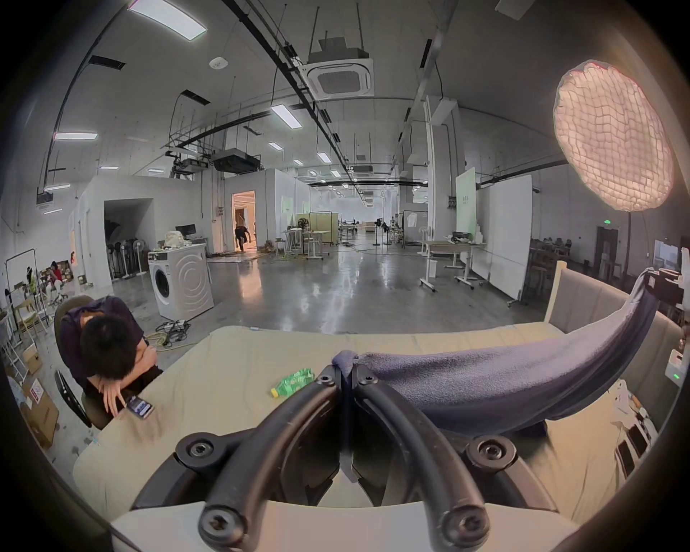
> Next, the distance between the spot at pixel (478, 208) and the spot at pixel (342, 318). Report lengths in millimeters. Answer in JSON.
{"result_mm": 3454}
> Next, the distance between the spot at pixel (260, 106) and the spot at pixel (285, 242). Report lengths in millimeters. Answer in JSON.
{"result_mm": 4098}
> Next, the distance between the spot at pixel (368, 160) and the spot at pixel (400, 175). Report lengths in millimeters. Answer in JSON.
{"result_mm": 1581}
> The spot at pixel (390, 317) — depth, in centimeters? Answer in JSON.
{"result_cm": 216.4}
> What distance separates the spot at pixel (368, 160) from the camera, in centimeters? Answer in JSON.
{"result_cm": 717.6}
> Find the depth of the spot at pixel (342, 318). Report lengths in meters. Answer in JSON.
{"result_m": 2.172}
